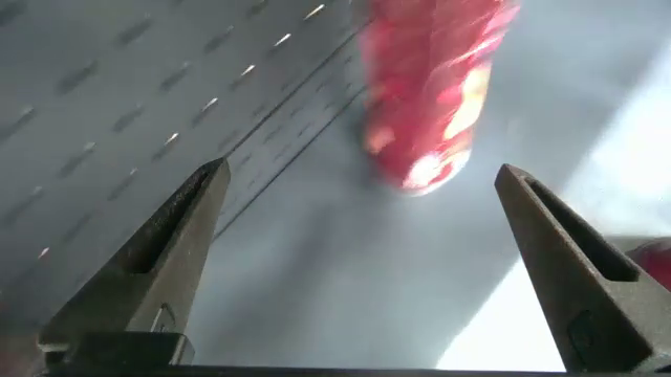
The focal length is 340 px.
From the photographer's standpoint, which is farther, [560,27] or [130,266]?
[560,27]

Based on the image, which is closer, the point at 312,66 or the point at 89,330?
the point at 89,330

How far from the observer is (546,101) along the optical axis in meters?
0.26

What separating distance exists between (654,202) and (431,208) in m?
0.15

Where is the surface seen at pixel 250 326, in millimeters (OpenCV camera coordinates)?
(-51, 81, 206)

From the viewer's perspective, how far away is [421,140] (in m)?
0.19

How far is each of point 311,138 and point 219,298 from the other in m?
0.12

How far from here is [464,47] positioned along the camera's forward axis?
0.13 m

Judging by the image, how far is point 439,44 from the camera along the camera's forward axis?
5.14 inches

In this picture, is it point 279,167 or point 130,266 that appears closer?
point 130,266

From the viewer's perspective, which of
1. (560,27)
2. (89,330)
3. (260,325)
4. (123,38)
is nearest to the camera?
(89,330)

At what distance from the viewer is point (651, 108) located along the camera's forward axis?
0.839 feet

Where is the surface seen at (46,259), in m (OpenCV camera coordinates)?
(-0.124, 0.029, 0.146)

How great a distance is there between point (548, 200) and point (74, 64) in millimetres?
155

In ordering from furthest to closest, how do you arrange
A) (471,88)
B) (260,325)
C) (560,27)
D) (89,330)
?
(560,27) → (260,325) → (471,88) → (89,330)

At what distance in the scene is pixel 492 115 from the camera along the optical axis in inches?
9.86

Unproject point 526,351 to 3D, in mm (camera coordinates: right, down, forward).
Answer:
(103, 85, 181)

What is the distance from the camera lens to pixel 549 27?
11.21 inches

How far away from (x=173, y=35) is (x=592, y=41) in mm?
319

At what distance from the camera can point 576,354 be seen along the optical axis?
82 millimetres

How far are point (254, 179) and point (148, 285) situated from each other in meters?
0.16

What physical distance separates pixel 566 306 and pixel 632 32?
12.44 inches

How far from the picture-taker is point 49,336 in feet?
0.21
